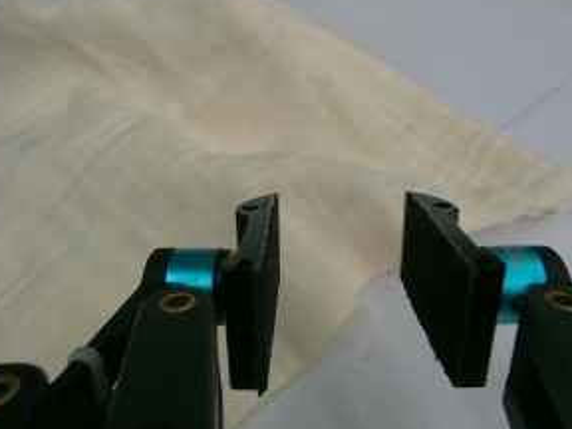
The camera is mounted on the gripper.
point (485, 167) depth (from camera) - 21.0 centimetres
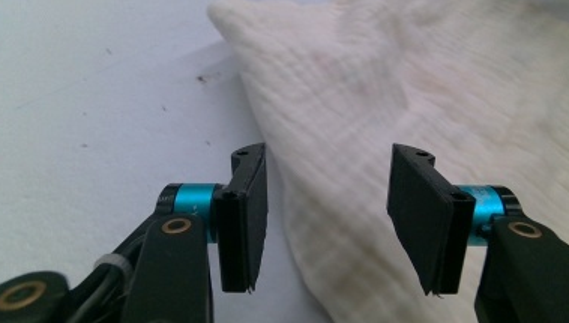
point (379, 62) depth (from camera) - 19.2 centimetres
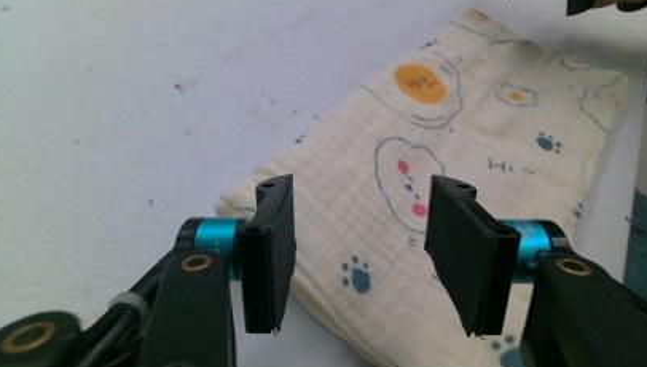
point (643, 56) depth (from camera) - 32.8 centimetres
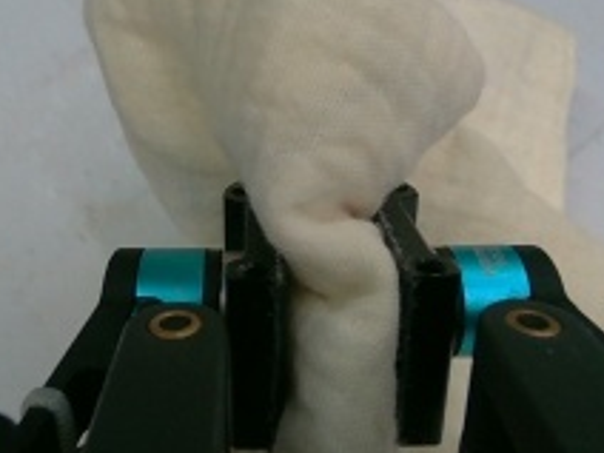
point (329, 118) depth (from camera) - 9.3 centimetres
